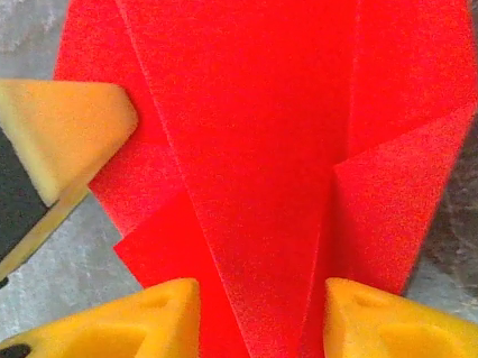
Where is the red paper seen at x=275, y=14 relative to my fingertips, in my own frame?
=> 0.3 cm right; 5.3 cm up; 3.6 cm forward
